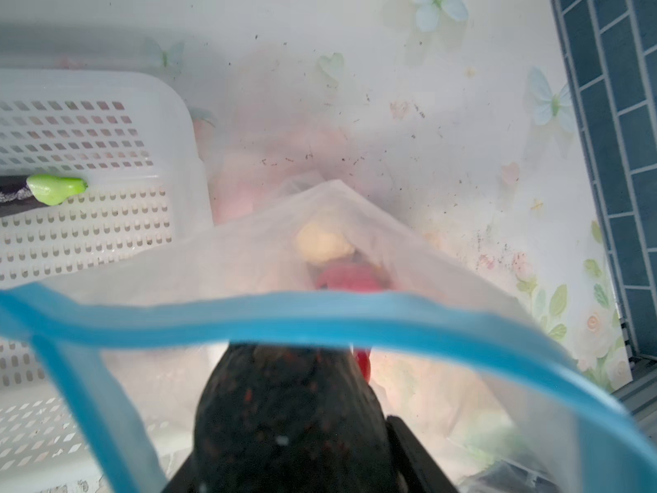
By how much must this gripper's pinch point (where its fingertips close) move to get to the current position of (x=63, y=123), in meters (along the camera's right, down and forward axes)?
(-0.205, -0.150, 0.123)

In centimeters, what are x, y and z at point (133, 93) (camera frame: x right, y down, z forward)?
(-14.8, -10.8, 20.6)

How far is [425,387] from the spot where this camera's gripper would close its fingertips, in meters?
0.340

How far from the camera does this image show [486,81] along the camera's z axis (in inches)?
17.44

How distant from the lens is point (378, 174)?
1.237 ft

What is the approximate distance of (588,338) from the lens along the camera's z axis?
471 mm

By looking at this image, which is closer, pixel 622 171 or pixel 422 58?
pixel 422 58

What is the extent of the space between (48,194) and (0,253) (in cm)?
7.7

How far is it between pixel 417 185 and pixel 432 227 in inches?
2.31

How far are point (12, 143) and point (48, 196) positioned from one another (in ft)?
0.147

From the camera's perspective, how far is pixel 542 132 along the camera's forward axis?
0.470 metres

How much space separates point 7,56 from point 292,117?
0.928 feet

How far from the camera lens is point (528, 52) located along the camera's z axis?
1.547 ft

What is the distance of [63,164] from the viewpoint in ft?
0.810

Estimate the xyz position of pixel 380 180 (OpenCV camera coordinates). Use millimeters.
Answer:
(65, -79, 377)

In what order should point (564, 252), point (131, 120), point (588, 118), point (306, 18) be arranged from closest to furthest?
point (131, 120) < point (306, 18) < point (564, 252) < point (588, 118)

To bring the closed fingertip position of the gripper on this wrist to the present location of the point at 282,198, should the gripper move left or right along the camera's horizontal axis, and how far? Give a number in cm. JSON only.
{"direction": "left", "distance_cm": 4.9}

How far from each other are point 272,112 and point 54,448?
1.198ft

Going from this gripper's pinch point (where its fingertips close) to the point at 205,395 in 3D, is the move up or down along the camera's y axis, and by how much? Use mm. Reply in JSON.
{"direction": "up", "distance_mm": 24}

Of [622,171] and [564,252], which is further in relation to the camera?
[622,171]

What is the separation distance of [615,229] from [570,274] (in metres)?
0.165

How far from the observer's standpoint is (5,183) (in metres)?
0.226

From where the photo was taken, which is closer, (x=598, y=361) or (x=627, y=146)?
(x=598, y=361)

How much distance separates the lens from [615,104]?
20.20 inches

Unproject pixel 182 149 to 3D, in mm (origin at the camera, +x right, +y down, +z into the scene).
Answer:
(-115, -69, 211)

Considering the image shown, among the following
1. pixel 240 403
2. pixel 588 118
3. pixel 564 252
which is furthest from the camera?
pixel 588 118

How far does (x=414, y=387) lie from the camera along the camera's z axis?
370 millimetres
